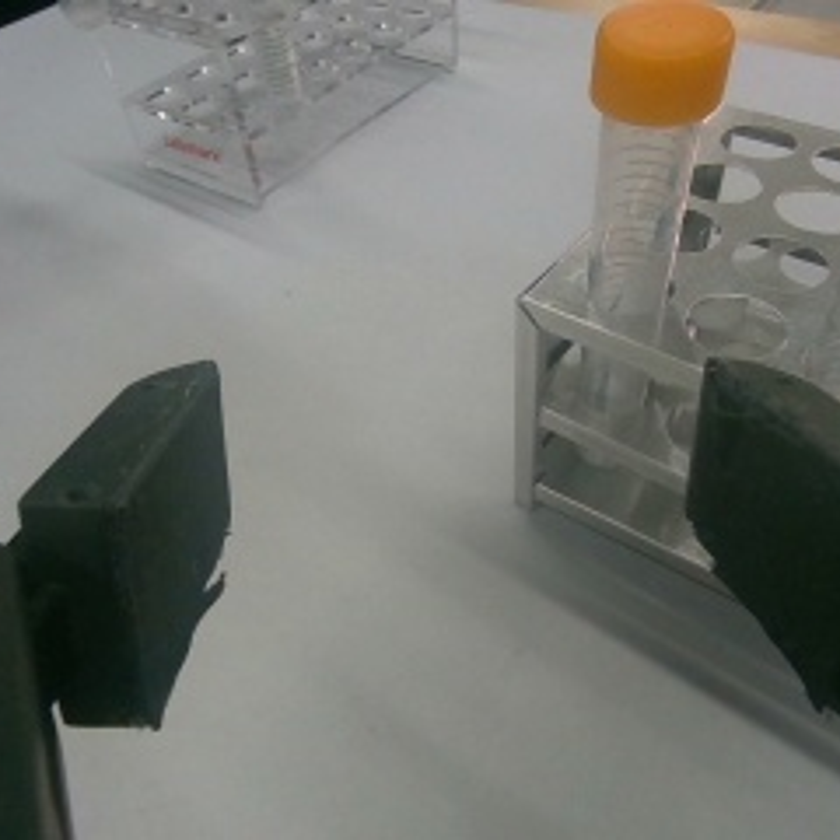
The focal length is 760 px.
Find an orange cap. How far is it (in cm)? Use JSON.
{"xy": [666, 40], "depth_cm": 11.3}
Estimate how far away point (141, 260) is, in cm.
30.7
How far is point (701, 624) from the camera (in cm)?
18.5
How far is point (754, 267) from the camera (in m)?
0.161
